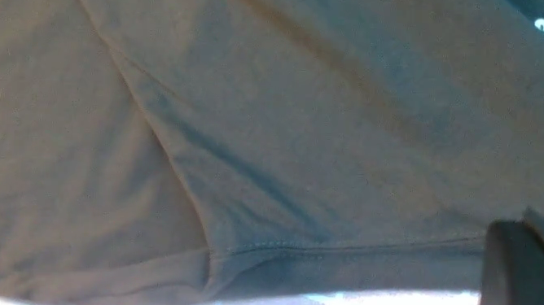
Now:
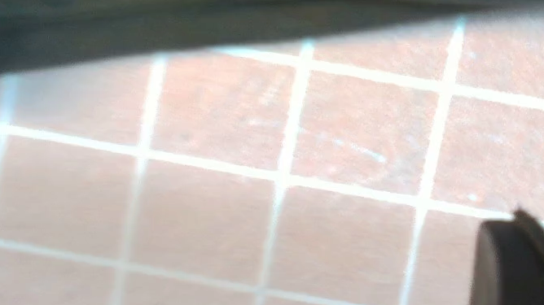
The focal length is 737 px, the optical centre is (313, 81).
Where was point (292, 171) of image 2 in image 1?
out of view
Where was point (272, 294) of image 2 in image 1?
out of view
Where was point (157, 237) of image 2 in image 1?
out of view
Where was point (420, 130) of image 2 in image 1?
out of view
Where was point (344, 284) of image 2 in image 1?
out of view
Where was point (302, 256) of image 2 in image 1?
out of view
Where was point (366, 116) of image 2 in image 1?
out of view
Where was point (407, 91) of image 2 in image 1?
out of view
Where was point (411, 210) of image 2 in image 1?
out of view
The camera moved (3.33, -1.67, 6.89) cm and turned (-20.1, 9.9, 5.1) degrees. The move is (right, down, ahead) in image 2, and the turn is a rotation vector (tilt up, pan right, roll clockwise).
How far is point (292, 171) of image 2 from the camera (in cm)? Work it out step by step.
Match in image 1: out of view, so can't triangulate
Estimated depth ≈ 24.5 cm
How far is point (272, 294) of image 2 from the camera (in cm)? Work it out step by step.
Match in image 1: out of view, so can't triangulate
Estimated depth ≈ 24.7 cm
